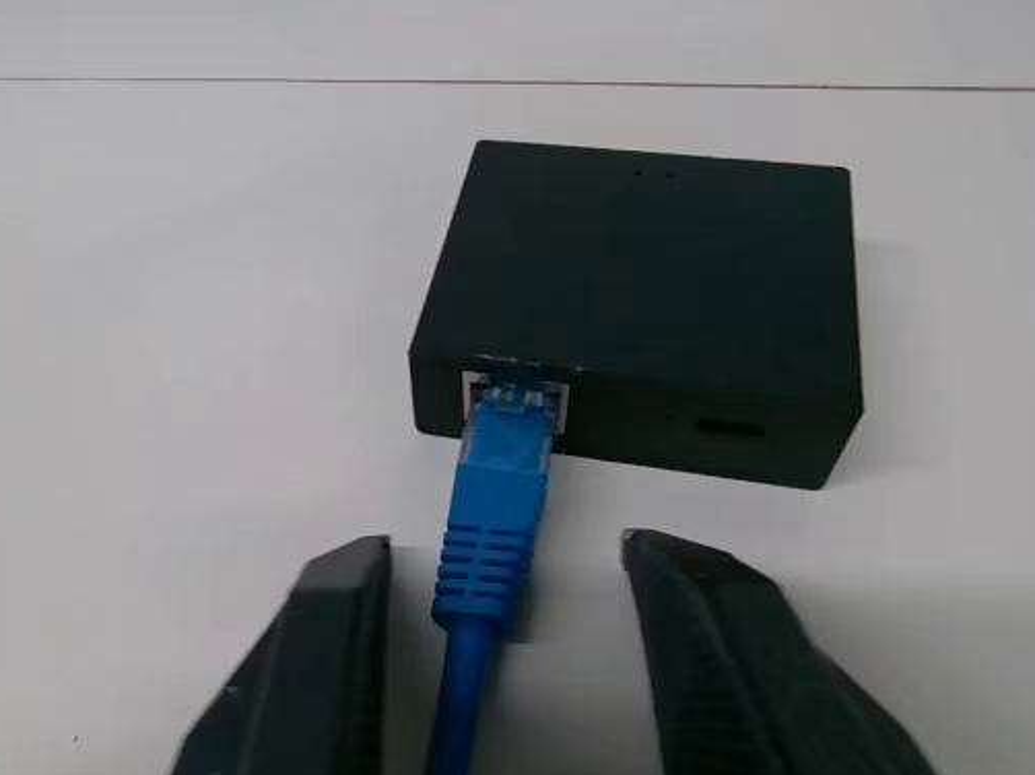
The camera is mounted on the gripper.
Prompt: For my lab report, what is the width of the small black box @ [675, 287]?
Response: Measured across, the small black box @ [675, 287] comes to 5.5 cm.

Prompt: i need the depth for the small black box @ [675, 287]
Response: The small black box @ [675, 287] sits 10.8 cm from the camera.

